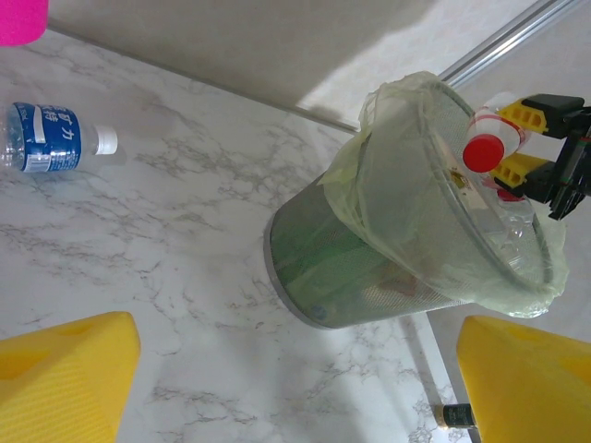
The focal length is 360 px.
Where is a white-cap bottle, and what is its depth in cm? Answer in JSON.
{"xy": [43, 137], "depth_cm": 32.5}
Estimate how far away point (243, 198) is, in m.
0.536
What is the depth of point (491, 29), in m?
0.676
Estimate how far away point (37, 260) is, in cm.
33.4
